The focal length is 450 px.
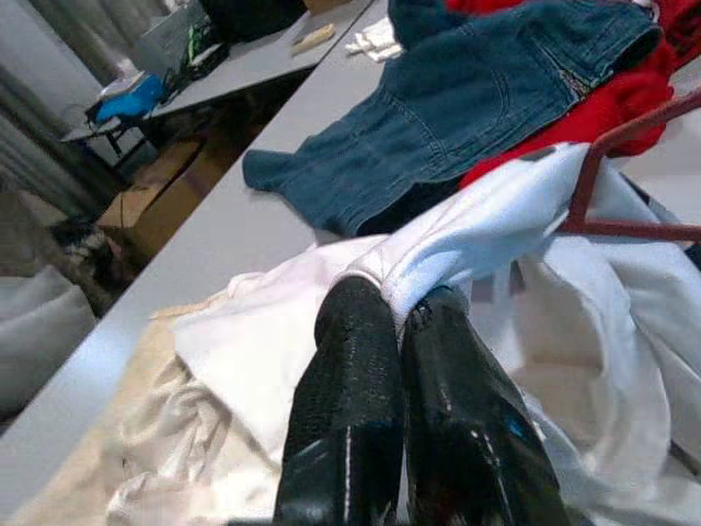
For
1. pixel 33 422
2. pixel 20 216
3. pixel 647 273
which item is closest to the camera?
pixel 647 273

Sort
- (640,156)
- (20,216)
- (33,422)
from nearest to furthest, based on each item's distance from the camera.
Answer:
(640,156) < (33,422) < (20,216)

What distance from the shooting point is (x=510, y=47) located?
441 millimetres

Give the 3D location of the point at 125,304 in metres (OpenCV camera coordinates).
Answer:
(-0.337, 0.061, 0.657)

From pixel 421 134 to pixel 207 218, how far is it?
381 mm

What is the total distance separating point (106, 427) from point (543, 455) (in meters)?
0.442

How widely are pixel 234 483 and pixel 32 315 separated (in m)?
1.077

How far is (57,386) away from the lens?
0.598 metres

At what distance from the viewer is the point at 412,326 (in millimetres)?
75

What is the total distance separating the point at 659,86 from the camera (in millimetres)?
382

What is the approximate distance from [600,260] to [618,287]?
14 millimetres

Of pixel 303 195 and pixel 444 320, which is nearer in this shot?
pixel 444 320

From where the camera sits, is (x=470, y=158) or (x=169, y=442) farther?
(x=470, y=158)

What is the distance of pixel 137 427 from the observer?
1.115 ft

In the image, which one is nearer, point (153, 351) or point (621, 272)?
point (621, 272)

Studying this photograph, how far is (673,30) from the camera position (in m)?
0.427

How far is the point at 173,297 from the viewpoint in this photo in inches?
23.61

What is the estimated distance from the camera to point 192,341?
1.131 feet

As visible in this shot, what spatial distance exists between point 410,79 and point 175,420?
1.439 feet

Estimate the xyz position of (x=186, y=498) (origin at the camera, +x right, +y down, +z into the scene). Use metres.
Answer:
(-0.094, 0.133, 0.251)

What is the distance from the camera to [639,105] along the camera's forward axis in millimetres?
381

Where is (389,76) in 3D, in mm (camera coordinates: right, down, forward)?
(47, -237, 561)

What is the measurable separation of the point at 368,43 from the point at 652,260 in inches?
30.97
